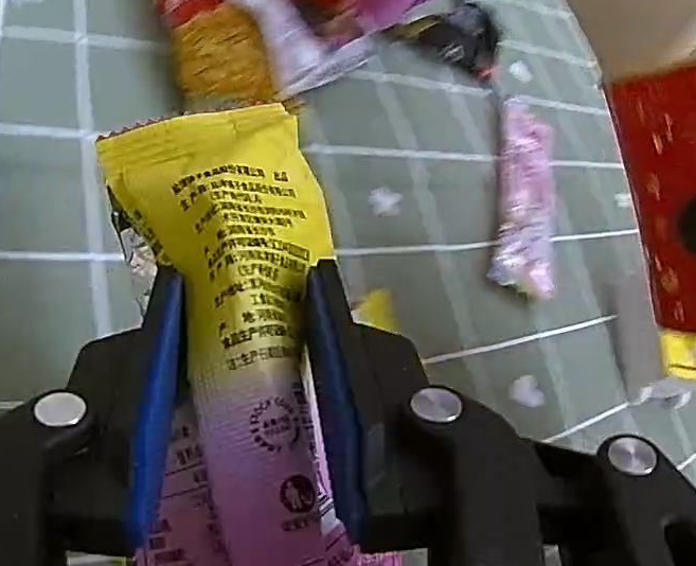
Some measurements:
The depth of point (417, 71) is 33 cm.
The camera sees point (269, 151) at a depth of 13 cm.
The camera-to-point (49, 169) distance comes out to 20 cm.
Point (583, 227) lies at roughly 36 cm from the camera.
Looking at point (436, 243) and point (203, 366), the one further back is point (436, 243).
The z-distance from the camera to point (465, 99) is 34 cm.
